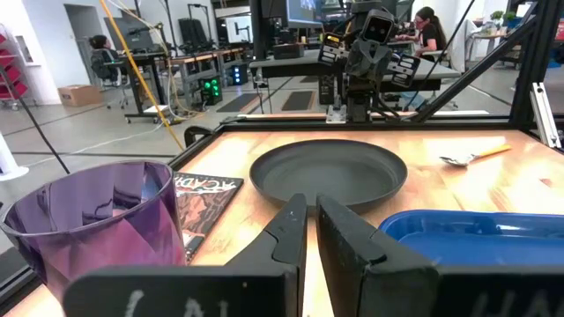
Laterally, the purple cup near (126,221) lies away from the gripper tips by 10 cm left.
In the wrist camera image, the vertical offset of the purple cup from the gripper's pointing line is 3 cm down.
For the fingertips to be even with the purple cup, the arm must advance 4 cm.
